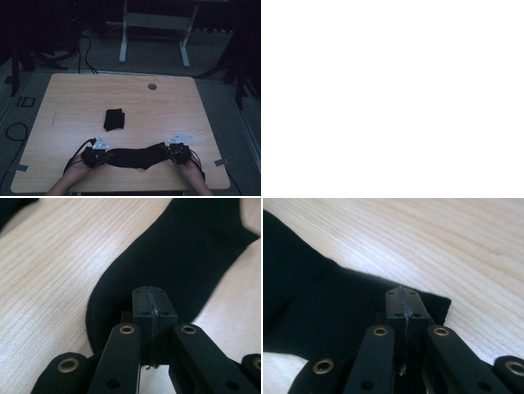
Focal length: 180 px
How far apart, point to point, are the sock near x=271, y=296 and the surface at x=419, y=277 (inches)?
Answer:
approximately 4.4 inches
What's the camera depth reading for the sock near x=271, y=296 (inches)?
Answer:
approximately 4.7 inches
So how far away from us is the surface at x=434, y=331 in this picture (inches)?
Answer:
approximately 2.9 inches
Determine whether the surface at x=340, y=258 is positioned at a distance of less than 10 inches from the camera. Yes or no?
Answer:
yes
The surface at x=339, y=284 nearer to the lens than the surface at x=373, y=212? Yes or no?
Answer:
yes
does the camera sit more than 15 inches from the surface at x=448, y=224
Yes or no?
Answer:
no
